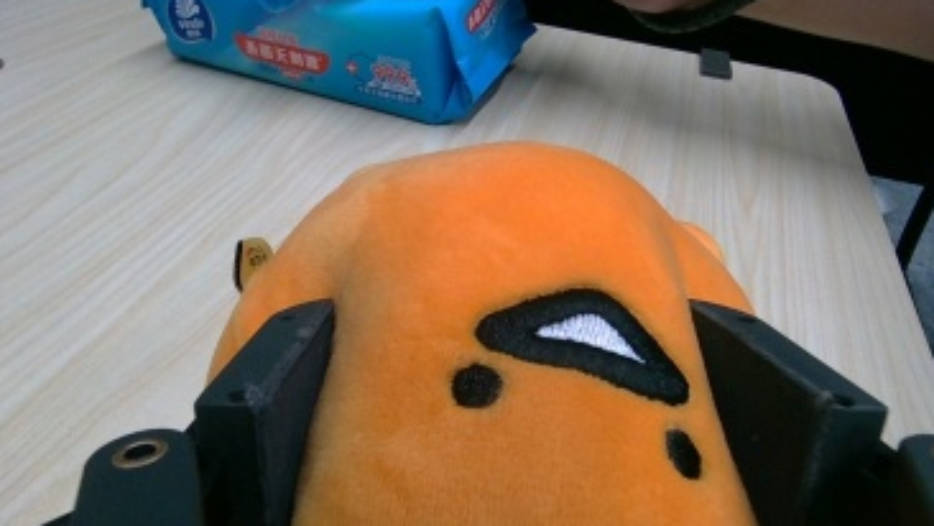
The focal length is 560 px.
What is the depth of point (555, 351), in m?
0.077
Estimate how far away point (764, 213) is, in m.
0.270
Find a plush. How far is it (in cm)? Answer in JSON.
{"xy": [521, 481], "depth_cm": 6.7}
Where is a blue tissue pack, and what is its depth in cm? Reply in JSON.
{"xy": [409, 54], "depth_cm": 28.4}
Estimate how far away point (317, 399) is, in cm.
8.3
